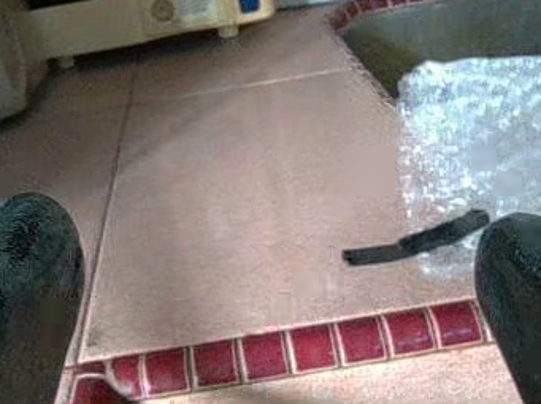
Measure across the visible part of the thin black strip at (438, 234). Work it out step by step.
Real size ≈ 6.3 cm
Opposite edges: (346, 264), (488, 218)
Size in the image = √((488 − 346)² + (264 − 218)²) = 149 px
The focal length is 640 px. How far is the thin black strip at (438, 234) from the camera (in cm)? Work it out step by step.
Depth = focal length × real size ÷ size in the image = 640 × 6.3 ÷ 149 = 27.1 cm
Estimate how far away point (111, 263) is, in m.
0.310
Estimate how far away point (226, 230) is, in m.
0.320
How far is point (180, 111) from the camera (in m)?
0.457
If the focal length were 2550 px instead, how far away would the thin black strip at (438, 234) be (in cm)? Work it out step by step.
Depth = focal length × real size ÷ size in the image = 2550 × 6.3 ÷ 149 = 107.8 cm
